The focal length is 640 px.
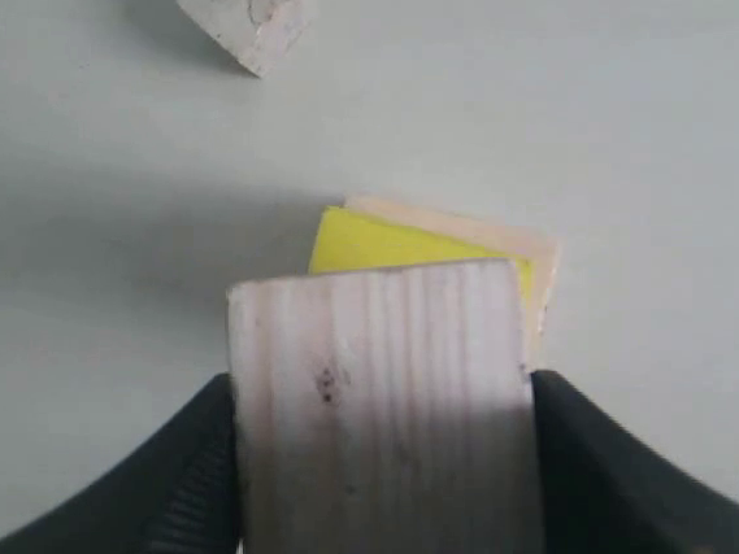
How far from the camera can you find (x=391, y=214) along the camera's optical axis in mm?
247

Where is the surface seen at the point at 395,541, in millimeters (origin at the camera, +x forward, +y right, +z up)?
(102, 4, -41)

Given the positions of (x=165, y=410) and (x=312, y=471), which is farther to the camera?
(x=165, y=410)

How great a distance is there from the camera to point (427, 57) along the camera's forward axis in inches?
12.31

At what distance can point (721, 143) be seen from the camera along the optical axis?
0.296 metres

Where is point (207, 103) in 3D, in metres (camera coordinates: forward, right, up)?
(0.330, -0.084, 0.090)

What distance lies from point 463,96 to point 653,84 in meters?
0.089

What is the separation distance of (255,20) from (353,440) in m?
0.243

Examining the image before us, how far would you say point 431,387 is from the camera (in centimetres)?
10.3

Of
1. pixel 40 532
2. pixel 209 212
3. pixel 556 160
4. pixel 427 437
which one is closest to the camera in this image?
pixel 40 532

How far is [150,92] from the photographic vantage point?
334 millimetres

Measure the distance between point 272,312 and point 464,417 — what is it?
3.5cm

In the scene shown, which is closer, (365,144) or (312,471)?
(312,471)

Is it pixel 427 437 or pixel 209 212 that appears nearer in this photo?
pixel 427 437

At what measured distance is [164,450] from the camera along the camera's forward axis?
0.296ft

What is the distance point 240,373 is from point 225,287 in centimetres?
23.8

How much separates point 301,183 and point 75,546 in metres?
0.268

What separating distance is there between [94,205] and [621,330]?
276 millimetres

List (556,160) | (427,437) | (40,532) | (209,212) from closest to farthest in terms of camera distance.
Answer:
(40,532), (427,437), (556,160), (209,212)

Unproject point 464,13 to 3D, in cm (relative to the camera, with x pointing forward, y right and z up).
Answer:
(30.9, 4.7, 13.0)

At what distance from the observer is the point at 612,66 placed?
11.85 inches

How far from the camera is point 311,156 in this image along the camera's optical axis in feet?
1.065

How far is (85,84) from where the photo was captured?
33.8 centimetres
